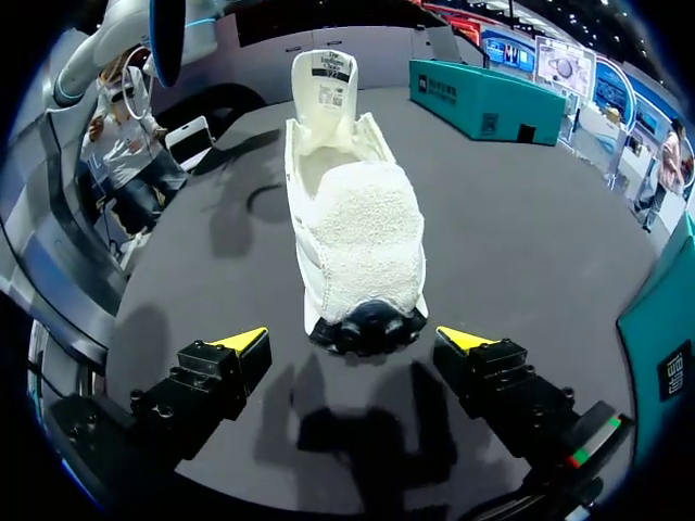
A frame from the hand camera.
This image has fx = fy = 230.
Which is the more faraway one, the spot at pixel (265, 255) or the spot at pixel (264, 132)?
spot at pixel (264, 132)
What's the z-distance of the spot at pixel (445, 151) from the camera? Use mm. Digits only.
340
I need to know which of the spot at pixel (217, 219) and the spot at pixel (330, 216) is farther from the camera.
spot at pixel (217, 219)
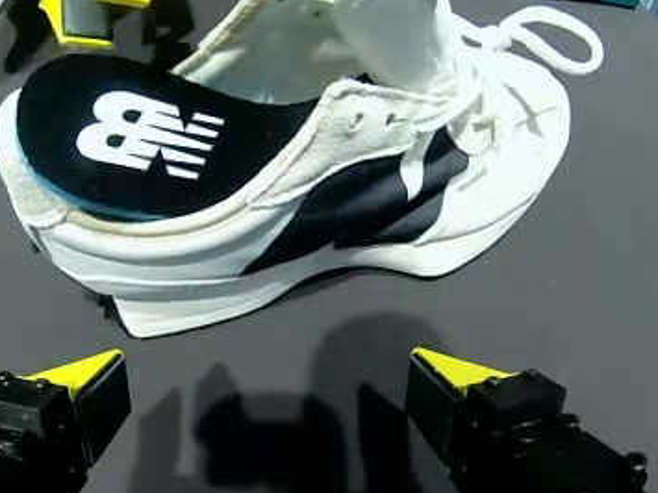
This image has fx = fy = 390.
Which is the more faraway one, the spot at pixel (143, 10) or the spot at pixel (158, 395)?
spot at pixel (143, 10)
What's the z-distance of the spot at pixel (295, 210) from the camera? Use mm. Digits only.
126
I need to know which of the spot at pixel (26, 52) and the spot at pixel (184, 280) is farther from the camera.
spot at pixel (26, 52)
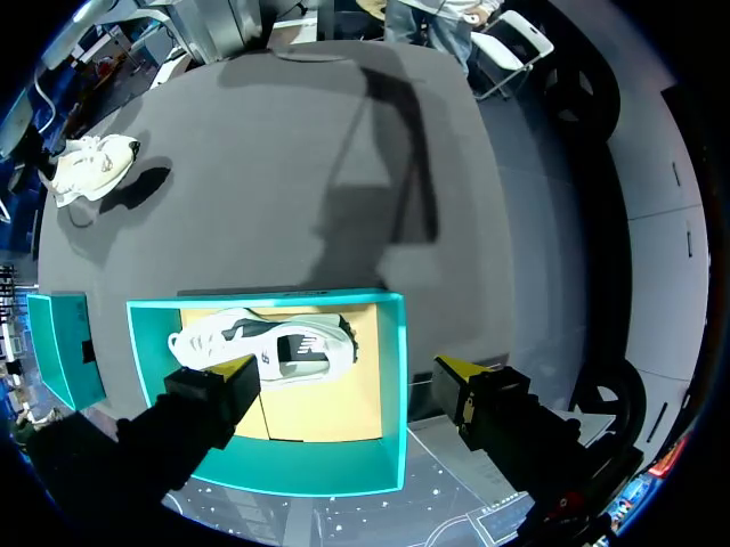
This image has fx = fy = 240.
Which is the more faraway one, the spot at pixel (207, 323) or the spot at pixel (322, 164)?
spot at pixel (322, 164)
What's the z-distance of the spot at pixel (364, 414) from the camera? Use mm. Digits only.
376
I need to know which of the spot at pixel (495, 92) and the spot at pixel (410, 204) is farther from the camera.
spot at pixel (495, 92)
